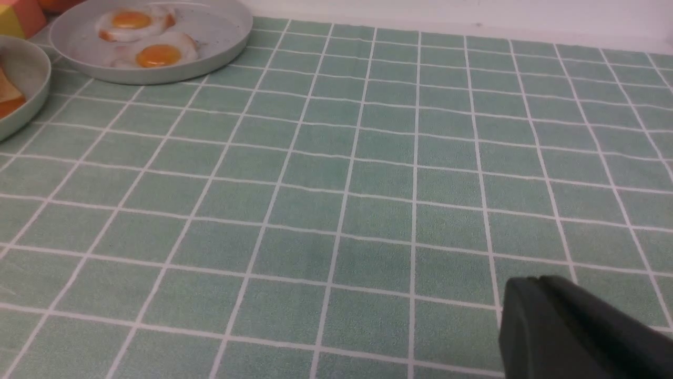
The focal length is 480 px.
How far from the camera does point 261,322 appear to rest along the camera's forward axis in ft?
0.840

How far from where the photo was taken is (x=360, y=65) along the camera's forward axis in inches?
18.37

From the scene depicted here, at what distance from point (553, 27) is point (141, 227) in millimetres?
464

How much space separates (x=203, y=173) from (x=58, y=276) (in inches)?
4.40

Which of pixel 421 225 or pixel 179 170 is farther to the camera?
pixel 179 170

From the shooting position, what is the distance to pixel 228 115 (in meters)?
0.396

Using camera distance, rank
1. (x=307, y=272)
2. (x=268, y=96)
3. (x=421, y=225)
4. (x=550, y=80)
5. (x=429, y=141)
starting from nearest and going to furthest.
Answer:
(x=307, y=272), (x=421, y=225), (x=429, y=141), (x=268, y=96), (x=550, y=80)

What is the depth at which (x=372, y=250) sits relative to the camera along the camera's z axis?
0.296 metres

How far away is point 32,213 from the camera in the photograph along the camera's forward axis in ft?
1.005

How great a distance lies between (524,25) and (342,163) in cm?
30.7

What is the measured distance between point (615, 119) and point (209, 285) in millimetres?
361

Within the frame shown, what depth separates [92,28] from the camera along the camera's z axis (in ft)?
1.591

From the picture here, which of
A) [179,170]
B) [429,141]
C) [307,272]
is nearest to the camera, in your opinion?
[307,272]

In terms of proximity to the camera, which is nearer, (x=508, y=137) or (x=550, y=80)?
(x=508, y=137)

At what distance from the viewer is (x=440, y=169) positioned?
0.356 m

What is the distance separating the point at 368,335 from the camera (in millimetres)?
253

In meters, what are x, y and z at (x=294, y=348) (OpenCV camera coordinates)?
(-0.027, 0.077, 0.246)

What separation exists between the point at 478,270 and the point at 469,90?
0.695 feet

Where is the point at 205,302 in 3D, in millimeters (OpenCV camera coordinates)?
(-78, 57, 264)

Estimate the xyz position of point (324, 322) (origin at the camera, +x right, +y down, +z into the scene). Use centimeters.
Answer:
(-1.2, 6.7, 25.8)

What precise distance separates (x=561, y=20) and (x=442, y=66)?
0.157m

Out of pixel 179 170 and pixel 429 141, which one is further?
pixel 429 141

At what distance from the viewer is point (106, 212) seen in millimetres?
310
